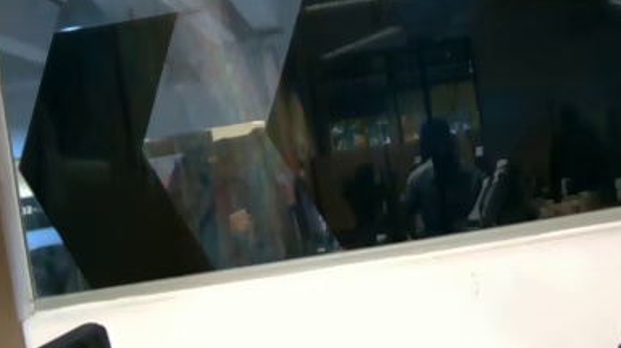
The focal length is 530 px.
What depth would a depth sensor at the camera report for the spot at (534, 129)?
81 centimeters

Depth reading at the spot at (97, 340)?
10 centimeters

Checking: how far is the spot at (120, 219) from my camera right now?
89 centimeters

